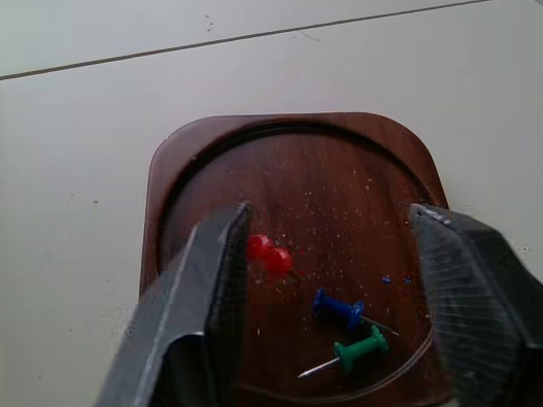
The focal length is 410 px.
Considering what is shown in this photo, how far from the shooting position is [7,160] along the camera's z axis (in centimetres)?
14.8

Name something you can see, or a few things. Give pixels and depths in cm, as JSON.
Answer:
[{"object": "green pin", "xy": [353, 350], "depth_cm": 12.0}, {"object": "blue pin", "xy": [340, 309], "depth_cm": 12.6}, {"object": "red pushpin", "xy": [269, 253], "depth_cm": 13.3}, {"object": "dark red-brown tray", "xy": [349, 163], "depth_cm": 15.0}]

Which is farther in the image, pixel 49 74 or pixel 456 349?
pixel 49 74

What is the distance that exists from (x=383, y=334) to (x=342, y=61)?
124 mm

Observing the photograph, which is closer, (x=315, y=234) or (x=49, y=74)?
(x=315, y=234)

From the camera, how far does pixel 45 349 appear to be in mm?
122

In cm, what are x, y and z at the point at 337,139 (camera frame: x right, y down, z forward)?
(2.5, -2.4, 15.4)

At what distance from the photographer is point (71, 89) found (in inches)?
6.49

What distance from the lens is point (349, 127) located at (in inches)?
6.07

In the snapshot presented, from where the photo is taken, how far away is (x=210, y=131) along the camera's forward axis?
5.79 inches

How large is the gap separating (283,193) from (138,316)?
84 mm

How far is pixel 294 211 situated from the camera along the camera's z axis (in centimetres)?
14.1

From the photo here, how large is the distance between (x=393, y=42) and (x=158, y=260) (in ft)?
0.503

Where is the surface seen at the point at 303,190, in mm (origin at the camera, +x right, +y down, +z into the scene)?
(11, -5, 144)

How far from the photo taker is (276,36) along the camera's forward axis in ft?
0.626

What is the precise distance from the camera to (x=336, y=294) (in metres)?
0.130

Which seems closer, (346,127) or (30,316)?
(30,316)
